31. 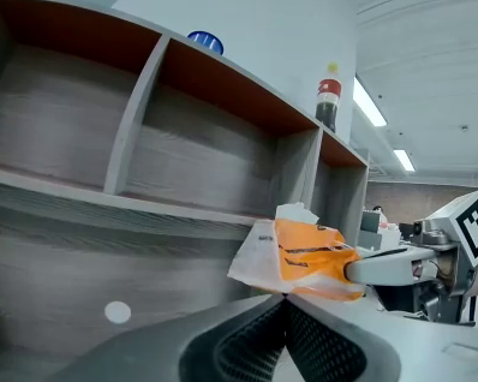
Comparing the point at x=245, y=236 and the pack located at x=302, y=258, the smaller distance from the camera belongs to the pack located at x=302, y=258.
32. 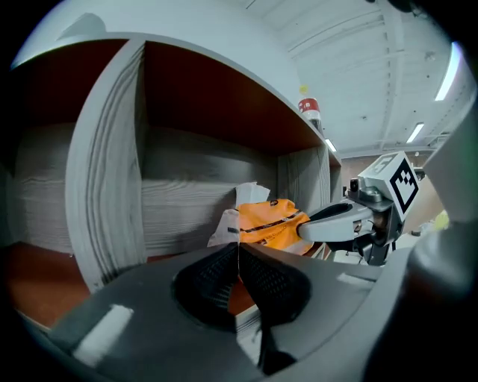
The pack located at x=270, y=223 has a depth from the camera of 141 mm.
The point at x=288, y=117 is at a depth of 127 mm.
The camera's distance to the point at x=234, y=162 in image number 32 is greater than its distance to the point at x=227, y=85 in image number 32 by 139 mm.
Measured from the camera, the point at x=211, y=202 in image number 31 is 378 mm away.
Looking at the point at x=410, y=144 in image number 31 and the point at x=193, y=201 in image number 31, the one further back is the point at x=410, y=144 in image number 31.
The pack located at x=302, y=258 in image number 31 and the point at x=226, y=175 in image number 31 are 263 mm apart.
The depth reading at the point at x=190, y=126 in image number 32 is 153 mm.
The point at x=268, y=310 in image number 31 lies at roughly 82 mm from the camera.
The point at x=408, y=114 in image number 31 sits 1904 mm from the camera.
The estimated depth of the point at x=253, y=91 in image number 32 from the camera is 89 mm.
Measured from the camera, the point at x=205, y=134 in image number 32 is 182 mm away.
